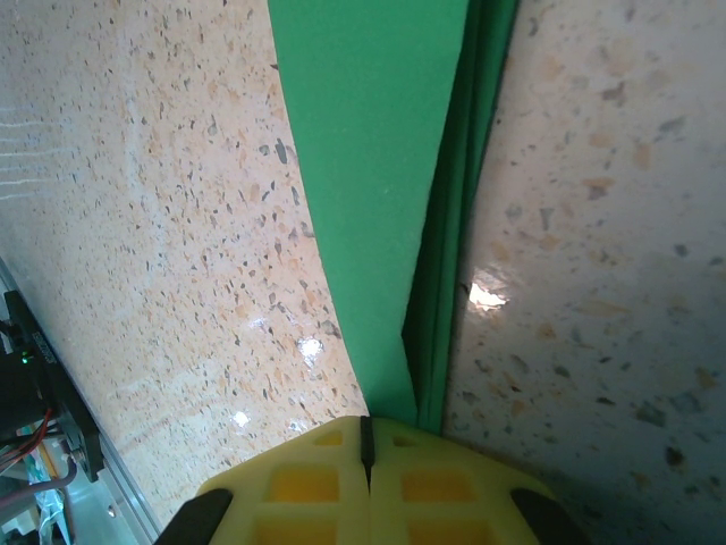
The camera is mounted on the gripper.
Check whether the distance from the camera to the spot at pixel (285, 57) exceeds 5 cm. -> yes
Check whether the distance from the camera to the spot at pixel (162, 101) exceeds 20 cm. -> no
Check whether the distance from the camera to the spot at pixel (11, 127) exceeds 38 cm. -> no
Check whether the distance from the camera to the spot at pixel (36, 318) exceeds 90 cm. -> no
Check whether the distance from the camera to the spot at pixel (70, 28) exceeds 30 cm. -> no
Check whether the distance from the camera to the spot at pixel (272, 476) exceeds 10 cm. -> no
